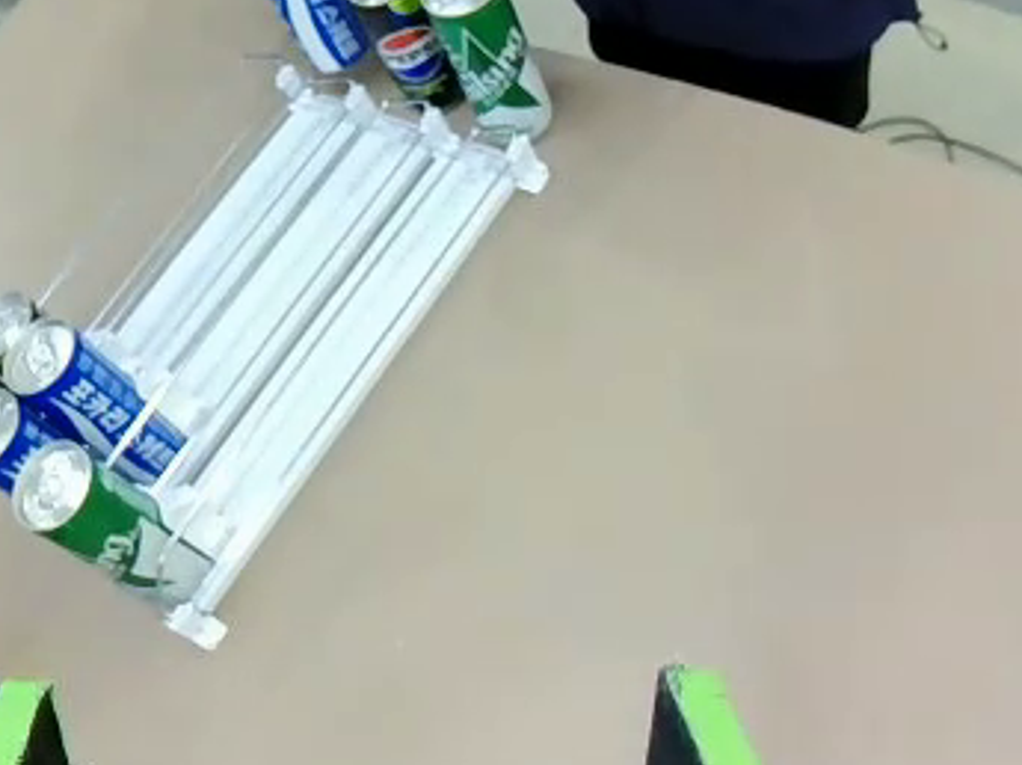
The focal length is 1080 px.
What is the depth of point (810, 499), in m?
0.54
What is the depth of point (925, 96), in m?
1.67
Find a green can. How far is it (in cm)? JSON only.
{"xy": [69, 496], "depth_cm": 54.7}
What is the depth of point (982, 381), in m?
0.53
